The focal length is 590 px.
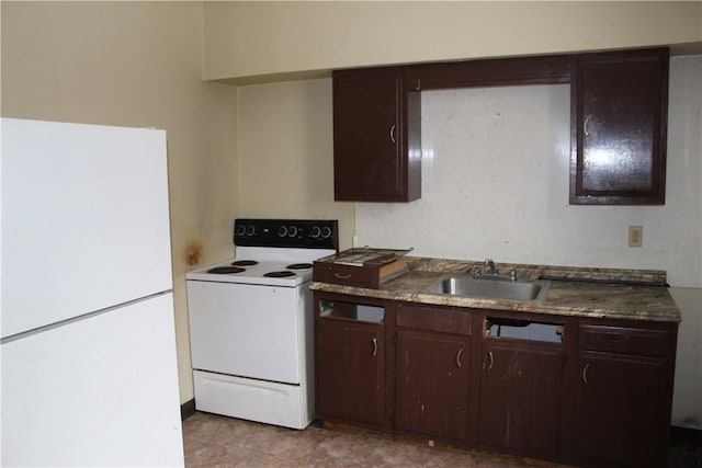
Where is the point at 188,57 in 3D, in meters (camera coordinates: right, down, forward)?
(-0.96, -1.04, 3.46)

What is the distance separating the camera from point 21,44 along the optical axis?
246 cm

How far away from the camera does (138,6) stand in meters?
3.07

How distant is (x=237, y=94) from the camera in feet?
12.9

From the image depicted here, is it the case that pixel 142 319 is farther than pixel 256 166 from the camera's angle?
No

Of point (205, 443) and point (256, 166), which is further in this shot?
point (256, 166)

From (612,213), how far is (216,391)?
249cm

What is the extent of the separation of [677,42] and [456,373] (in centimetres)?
186

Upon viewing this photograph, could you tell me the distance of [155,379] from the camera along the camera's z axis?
5.84ft

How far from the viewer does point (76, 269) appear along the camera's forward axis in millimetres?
1526

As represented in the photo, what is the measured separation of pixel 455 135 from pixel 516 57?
1.96ft

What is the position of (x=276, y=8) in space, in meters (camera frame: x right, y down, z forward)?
(-0.43, -1.30, 3.37)

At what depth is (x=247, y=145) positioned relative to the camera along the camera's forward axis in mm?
3971

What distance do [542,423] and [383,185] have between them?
1486 millimetres

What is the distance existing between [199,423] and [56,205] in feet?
7.68

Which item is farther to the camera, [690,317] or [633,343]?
[690,317]

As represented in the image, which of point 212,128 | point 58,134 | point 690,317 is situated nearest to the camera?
point 58,134

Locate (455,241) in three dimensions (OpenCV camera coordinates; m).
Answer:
(0.63, 0.05, 3.51)

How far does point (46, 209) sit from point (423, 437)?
7.49ft

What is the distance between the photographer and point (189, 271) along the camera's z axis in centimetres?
355

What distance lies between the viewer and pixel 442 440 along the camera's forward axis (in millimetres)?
3031

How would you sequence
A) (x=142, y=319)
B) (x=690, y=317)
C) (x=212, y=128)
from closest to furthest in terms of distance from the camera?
1. (x=142, y=319)
2. (x=690, y=317)
3. (x=212, y=128)

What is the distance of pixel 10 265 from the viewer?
135cm
